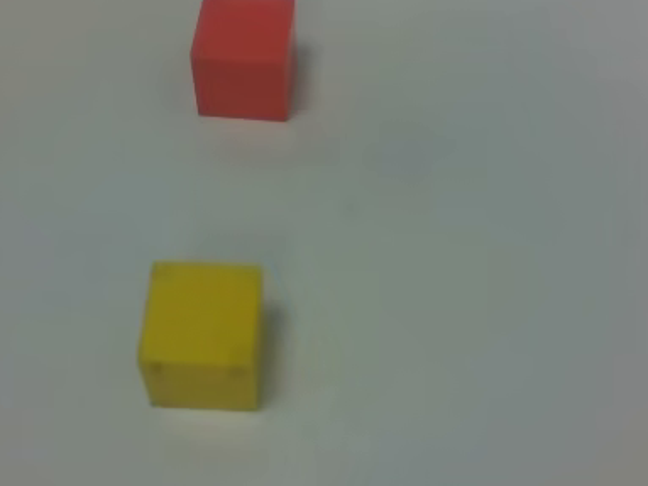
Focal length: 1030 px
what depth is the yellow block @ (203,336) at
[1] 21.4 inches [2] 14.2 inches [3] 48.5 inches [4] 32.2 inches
2
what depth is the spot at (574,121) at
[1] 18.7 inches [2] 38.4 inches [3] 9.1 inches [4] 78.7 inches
1
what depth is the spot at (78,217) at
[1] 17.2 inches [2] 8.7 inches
1
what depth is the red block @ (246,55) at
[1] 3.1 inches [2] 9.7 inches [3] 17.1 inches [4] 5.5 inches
3
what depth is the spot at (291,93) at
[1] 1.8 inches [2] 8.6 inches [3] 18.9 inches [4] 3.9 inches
3
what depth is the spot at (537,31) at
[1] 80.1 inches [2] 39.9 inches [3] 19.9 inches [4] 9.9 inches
3
